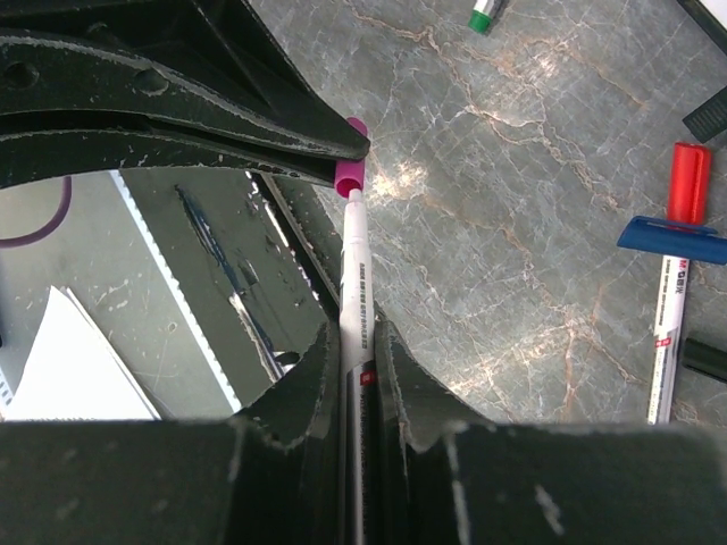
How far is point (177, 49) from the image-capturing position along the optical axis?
0.170 metres

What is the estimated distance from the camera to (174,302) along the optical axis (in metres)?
0.401

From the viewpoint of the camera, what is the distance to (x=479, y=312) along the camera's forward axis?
274 mm

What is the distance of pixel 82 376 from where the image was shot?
1.597 ft

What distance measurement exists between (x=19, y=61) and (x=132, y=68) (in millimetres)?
27

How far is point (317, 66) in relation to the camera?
299mm

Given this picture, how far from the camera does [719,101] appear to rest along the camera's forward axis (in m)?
0.181

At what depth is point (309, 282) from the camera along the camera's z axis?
1.083ft

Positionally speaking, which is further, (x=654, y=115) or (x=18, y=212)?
(x=18, y=212)

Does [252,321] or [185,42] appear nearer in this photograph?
[185,42]

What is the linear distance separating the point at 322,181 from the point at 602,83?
0.461 ft

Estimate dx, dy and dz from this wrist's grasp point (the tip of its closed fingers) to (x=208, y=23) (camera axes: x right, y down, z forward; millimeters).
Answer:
(-53, -104, 20)

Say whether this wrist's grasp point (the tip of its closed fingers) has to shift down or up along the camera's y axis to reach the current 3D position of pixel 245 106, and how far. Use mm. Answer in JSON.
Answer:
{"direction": "up", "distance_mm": 74}

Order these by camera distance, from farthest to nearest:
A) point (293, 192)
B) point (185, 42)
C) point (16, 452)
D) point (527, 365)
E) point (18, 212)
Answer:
point (18, 212)
point (293, 192)
point (527, 365)
point (185, 42)
point (16, 452)

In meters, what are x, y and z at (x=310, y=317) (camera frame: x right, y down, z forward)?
(-0.036, 0.031, 0.334)

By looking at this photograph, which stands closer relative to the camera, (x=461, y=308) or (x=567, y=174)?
(x=567, y=174)

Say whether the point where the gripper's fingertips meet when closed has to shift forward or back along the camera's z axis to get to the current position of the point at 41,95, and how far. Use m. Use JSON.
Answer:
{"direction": "back", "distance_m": 0.021}

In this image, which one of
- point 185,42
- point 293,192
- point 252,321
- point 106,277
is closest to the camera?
point 185,42

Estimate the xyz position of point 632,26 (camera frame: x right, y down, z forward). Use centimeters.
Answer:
(11.9, -10.9, 21.5)

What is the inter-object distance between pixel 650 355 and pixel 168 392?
1.206 feet

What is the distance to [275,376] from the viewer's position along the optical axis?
354mm

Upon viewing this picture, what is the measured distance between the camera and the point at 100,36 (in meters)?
0.139

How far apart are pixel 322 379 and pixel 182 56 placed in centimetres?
13.1

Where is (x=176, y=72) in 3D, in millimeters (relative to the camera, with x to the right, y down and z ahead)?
(-56, -60, 147)

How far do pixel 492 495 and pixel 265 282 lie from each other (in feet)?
1.075

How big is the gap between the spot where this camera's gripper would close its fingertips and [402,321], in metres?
0.153

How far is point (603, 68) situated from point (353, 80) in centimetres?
13.4
